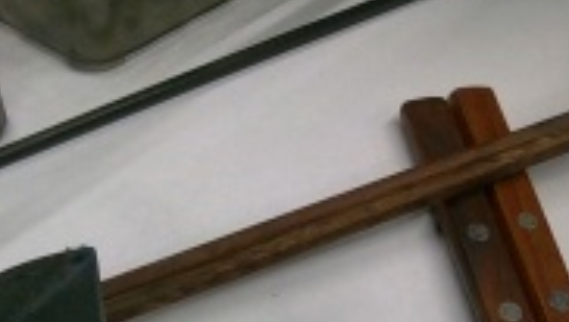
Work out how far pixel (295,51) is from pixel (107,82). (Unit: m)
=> The distance is about 0.067m.
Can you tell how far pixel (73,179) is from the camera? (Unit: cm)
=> About 19.8cm.
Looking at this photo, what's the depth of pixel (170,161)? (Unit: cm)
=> Estimated at 20.7cm.
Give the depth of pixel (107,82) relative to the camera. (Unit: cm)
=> Around 23.2cm.
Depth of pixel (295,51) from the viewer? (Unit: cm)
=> The camera is 25.6cm from pixel (295,51).
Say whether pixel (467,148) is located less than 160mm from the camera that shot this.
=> no
